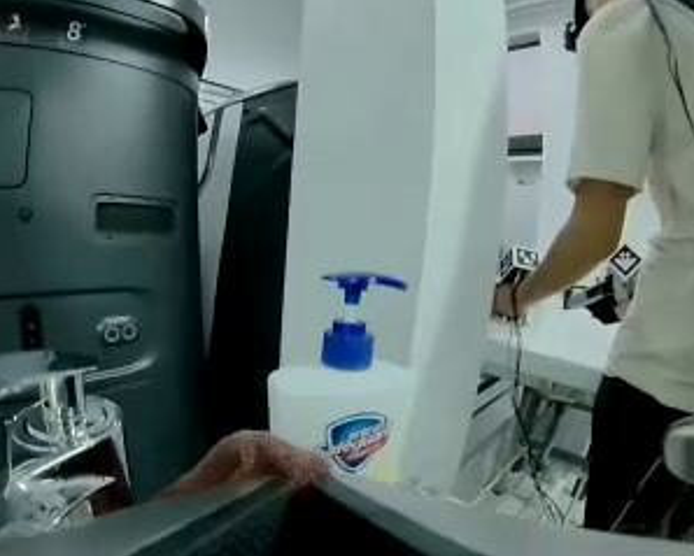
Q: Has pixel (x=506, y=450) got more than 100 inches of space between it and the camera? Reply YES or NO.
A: NO
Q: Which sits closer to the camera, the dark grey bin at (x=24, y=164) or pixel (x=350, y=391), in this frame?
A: Pixel (x=350, y=391)
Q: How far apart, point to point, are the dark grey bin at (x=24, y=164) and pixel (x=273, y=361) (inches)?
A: ~23.5 inches
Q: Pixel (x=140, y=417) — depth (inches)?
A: ~17.9 inches
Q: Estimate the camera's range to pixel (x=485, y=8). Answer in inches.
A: ~16.0 inches
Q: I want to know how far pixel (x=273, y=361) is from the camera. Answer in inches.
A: ~29.7 inches
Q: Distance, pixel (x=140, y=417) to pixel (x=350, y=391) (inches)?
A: ~17.2 inches
